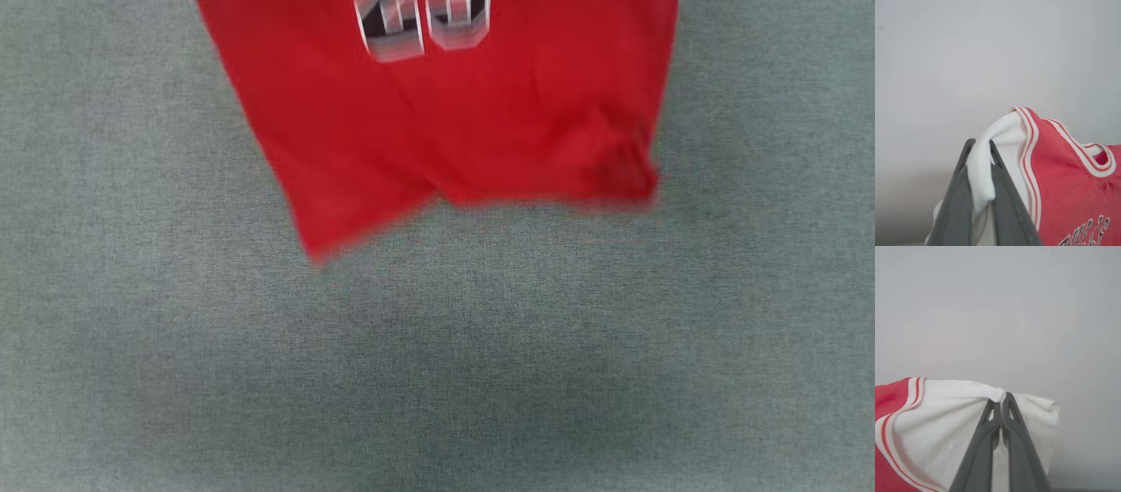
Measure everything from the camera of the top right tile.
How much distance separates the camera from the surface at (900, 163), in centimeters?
28.4 cm
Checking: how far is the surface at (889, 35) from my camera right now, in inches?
8.0 in
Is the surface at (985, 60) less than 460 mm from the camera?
yep
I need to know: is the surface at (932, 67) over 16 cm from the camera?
yep
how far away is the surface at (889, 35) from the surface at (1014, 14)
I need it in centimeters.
18.3 cm
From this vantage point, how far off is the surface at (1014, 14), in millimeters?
257 mm
